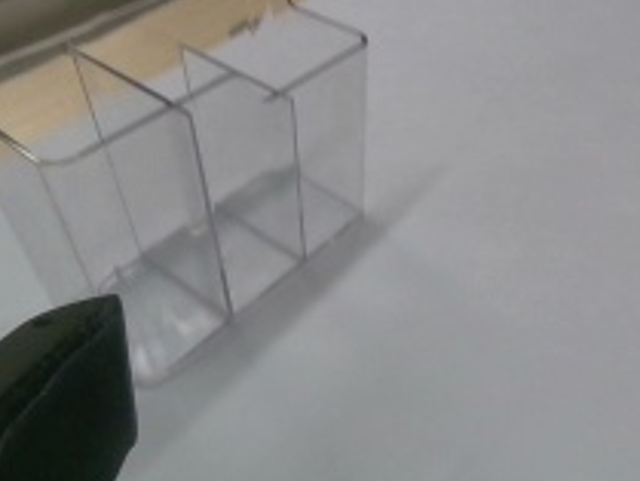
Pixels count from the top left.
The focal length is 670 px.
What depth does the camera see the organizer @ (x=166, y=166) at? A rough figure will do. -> 20 cm.
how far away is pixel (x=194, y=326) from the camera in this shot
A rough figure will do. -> 25 cm.
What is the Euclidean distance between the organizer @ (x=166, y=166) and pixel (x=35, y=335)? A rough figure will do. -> 12 cm.
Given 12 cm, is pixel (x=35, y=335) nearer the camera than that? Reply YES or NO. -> YES.
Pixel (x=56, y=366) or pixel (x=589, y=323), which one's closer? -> Pixel (x=56, y=366).
